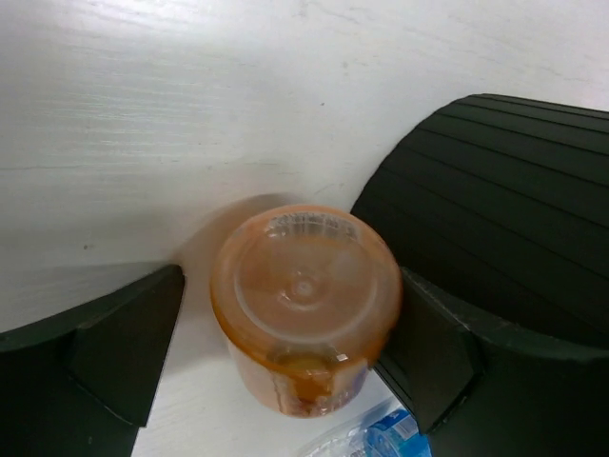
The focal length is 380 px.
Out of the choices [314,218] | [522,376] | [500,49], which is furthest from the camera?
[500,49]

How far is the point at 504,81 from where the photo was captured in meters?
0.216

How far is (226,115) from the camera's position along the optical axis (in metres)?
0.130

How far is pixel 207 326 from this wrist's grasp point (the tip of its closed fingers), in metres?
0.054

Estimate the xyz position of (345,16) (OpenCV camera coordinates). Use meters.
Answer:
(0.018, -0.080, 0.137)

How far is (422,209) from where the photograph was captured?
0.546 feet

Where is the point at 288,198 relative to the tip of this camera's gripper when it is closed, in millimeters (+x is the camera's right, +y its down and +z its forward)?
(2, -32, 16)

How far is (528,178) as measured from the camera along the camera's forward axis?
144 mm

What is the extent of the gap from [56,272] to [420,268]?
0.137 m

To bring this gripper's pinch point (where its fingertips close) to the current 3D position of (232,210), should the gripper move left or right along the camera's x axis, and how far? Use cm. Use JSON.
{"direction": "left", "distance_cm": 2.1}

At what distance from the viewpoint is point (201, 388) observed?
0.197m

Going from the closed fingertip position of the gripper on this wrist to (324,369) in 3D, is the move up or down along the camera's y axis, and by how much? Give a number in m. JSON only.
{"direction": "down", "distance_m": 0.023}

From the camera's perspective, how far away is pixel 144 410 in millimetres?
116

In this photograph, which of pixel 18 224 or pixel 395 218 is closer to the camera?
pixel 18 224

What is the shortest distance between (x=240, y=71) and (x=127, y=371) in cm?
10.0

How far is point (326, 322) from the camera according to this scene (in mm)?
117

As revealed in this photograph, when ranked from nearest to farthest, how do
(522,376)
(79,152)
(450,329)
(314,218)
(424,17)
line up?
(522,376) → (450,329) → (79,152) → (314,218) → (424,17)

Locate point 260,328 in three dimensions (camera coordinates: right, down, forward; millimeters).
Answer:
(-11, 30, 115)

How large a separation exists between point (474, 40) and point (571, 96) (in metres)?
0.147

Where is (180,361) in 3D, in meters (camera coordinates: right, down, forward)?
(-0.056, 0.062, 0.178)

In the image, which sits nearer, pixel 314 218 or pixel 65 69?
pixel 65 69

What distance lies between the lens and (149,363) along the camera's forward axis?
120 mm

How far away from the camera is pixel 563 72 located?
250 millimetres

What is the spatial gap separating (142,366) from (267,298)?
0.044 metres

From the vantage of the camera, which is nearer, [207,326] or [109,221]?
[109,221]

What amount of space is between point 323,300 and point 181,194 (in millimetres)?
63

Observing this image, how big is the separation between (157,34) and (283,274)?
0.082 metres
